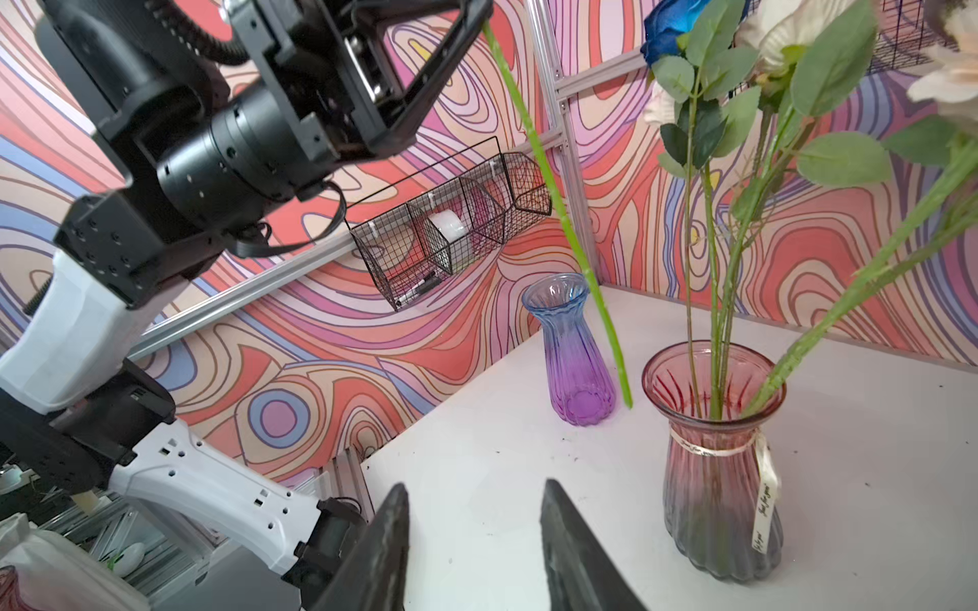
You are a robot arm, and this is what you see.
Operator: How far apart are the fingertips and the pink vase near (711, 484), in cm?
Robot: roughly 31.1 cm
